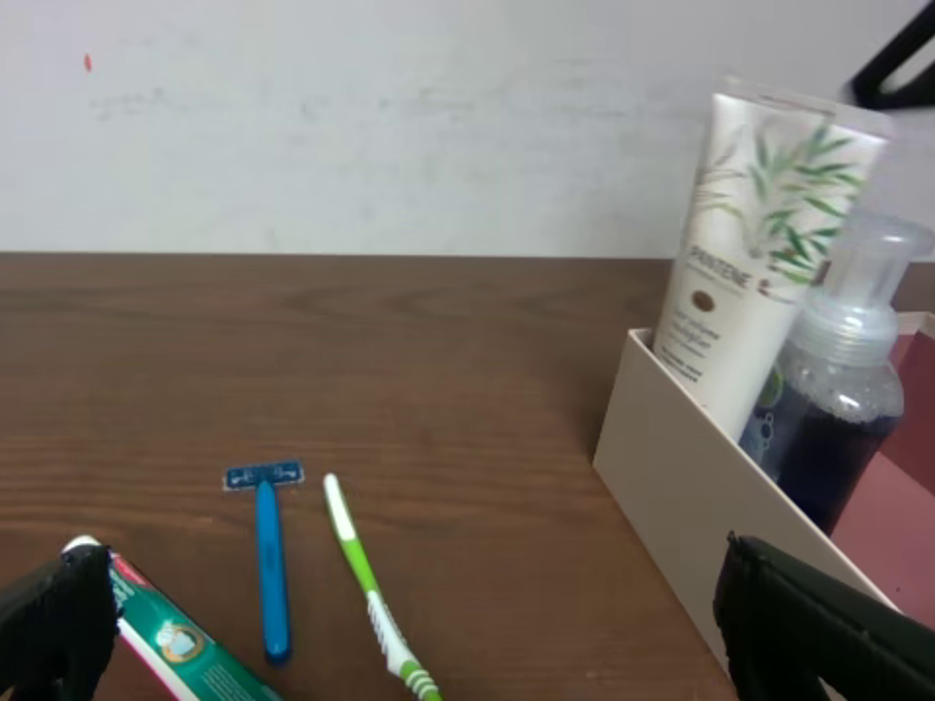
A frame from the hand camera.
(1) If you guide a person sharing the camera's view toward the tube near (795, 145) by clock directions, with 12 straight ahead, is it closer to 9 o'clock or 3 o'clock?
Solution: 3 o'clock
(2) Moving the tube away from the photo's centre by pushing: which side is the pusher on, right or left?
Solution: left
